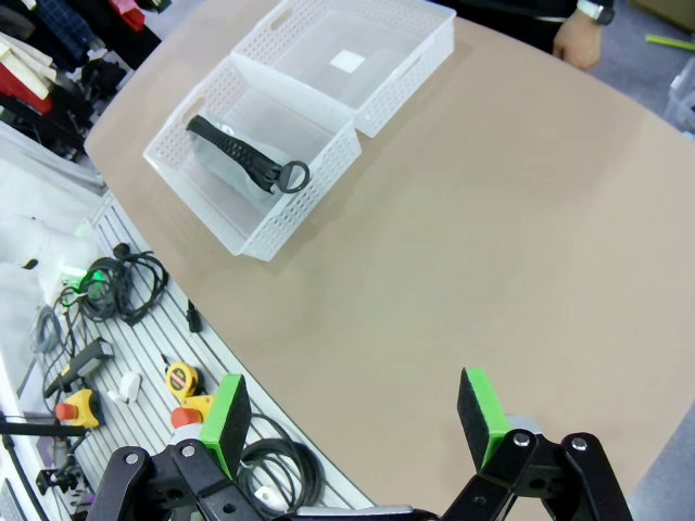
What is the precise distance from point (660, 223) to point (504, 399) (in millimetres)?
278

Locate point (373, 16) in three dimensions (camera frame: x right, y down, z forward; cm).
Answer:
(4.1, -41.0, 55.4)

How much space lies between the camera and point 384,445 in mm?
399

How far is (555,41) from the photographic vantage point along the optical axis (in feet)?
1.77

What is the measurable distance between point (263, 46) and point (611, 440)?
737mm

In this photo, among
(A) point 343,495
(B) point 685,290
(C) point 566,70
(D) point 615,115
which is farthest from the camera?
(A) point 343,495

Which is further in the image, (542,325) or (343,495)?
(343,495)

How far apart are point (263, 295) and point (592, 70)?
169.5 cm

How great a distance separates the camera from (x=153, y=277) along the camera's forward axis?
73.9 cm

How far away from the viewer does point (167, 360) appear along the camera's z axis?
68.7 cm

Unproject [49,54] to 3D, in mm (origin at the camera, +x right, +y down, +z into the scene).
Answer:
(-1366, -975, 1232)

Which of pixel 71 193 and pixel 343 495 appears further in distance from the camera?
pixel 71 193

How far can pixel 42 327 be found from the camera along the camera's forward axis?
860 millimetres

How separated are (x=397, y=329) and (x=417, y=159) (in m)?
0.21

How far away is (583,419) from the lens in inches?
13.29

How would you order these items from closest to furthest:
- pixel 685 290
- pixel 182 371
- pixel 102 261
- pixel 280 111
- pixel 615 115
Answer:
1. pixel 685 290
2. pixel 615 115
3. pixel 280 111
4. pixel 182 371
5. pixel 102 261

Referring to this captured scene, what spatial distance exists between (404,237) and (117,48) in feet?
6.08

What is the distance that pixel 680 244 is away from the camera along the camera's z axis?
34.1 centimetres

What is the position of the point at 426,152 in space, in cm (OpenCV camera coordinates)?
(9.8, -14.5, 47.6)

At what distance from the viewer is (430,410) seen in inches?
15.53

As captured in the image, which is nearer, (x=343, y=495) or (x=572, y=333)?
(x=572, y=333)

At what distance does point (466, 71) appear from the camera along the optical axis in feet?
1.60

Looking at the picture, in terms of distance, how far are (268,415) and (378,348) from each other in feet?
0.88
